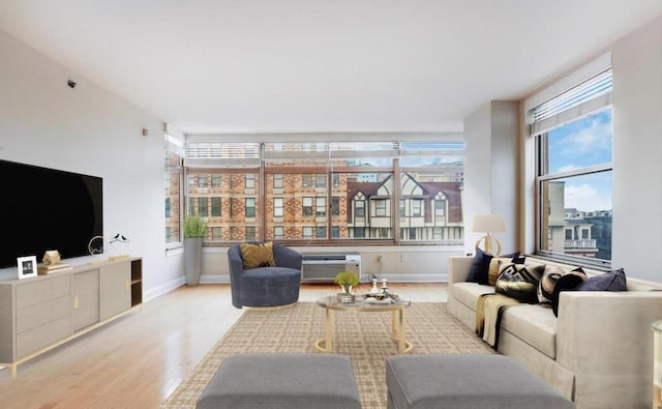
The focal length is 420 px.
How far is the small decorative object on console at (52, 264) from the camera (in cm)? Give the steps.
Edges: (38, 267), (71, 267)
Physical size ≈ 29.4 cm
Size in pixels = 71 - 38 = 33 px
Depth = focal length * physical size / size in pixels = 420 * 29.4 / 33 = 374.2 cm
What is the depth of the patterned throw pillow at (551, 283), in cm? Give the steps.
Edges: (557, 266), (539, 303)
Physical size ≈ 33.7 cm
Size in pixels = sqrt((557 - 539)^2 + (303 - 266)^2) = 41 px
Depth = focal length * physical size / size in pixels = 420 * 33.7 / 41 = 345.2 cm
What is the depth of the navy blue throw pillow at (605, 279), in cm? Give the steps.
Edges: (576, 288), (627, 288)
Physical size ≈ 34.6 cm
Size in pixels = 627 - 576 = 51 px
Depth = focal length * physical size / size in pixels = 420 * 34.6 / 51 = 284.9 cm
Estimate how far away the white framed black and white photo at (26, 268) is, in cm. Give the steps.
Edges: (26, 256), (26, 278)
Physical size ≈ 18.0 cm
Size in pixels = 278 - 256 = 22 px
Depth = focal length * physical size / size in pixels = 420 * 18.0 / 22 = 343.6 cm
